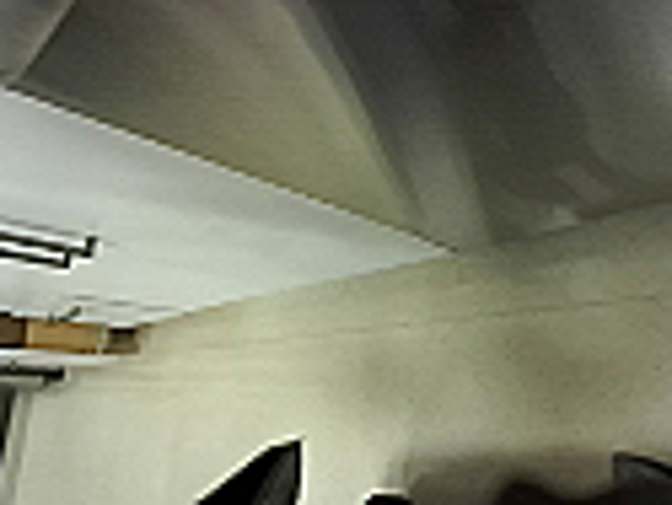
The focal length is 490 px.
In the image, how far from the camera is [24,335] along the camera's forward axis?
189.3 centimetres

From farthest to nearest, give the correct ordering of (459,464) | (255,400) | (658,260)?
(255,400), (459,464), (658,260)

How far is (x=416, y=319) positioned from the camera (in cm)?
96.9

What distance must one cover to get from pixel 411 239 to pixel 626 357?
0.37m

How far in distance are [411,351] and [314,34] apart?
73.9cm

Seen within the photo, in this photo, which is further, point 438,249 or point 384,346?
point 384,346

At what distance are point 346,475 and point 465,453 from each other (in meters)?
0.29

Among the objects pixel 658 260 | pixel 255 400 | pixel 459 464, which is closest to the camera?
pixel 658 260

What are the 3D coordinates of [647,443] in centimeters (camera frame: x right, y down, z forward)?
(43.6, 26.8, 64.3)

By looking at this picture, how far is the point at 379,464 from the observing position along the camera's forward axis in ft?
3.13

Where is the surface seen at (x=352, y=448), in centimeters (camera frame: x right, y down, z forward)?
(3.6, 41.0, 101.5)

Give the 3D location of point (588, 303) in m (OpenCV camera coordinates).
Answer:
(0.399, 0.081, 0.735)

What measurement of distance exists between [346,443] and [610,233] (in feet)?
2.18

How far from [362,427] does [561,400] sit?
16.62 inches

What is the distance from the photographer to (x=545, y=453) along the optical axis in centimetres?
73.8

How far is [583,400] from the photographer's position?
2.343 feet

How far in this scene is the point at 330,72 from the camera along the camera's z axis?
36.6cm

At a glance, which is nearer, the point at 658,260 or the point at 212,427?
the point at 658,260

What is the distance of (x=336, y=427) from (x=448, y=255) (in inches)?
17.77

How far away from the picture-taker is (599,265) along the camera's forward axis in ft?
2.41

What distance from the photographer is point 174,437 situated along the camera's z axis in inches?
62.24

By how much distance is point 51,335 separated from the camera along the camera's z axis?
6.363 ft

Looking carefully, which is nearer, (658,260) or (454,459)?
(658,260)
